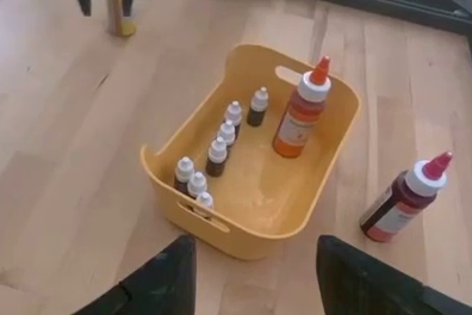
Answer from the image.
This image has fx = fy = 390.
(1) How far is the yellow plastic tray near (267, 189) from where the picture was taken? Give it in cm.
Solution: 39.6 cm.
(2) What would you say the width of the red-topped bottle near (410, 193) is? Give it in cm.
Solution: 3.3 cm.
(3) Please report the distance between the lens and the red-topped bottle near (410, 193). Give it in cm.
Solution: 32.4 cm.
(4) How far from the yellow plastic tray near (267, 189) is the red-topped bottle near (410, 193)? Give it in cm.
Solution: 13.2 cm.
